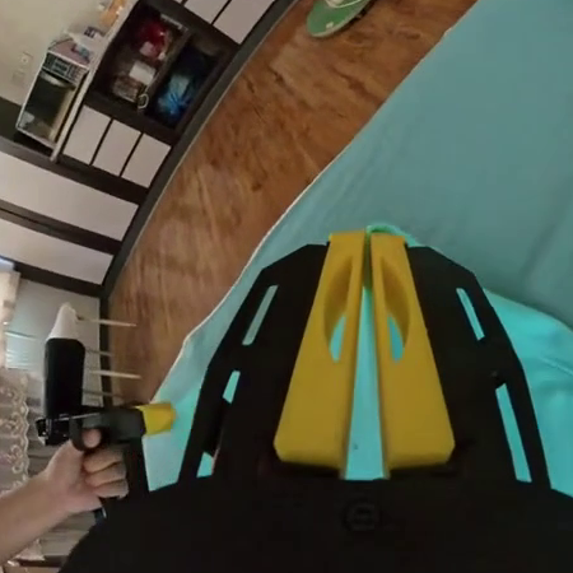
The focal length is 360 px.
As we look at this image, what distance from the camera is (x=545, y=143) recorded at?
17.1cm

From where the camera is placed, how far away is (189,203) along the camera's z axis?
2151 mm

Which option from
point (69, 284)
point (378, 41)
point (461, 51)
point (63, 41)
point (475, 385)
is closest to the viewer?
point (475, 385)

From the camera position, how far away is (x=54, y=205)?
238.7cm

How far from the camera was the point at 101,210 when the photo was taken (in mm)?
2570

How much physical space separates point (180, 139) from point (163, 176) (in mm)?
324

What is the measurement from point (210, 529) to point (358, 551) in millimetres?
22

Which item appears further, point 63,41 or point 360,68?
point 63,41

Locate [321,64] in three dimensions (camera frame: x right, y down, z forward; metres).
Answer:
(0.123, -0.980, 1.399)

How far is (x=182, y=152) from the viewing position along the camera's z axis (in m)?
2.415

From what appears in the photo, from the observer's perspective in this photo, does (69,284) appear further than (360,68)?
Yes

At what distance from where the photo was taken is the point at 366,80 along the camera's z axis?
1169 millimetres

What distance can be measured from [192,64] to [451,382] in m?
2.519

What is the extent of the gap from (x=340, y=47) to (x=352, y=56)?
126 millimetres

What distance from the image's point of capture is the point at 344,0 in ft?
4.112

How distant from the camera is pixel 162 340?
2.081 metres

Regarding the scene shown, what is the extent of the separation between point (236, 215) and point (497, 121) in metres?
1.538

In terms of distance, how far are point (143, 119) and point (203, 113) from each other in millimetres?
403

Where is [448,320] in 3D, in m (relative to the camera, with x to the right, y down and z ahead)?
(0.038, 0.009, 0.080)

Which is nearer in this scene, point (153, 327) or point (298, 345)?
point (298, 345)

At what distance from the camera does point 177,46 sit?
1903 mm

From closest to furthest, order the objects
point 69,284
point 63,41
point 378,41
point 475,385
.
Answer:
point 475,385 → point 378,41 → point 63,41 → point 69,284

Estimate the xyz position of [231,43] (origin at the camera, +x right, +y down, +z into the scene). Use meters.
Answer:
(-0.404, -1.464, 1.909)
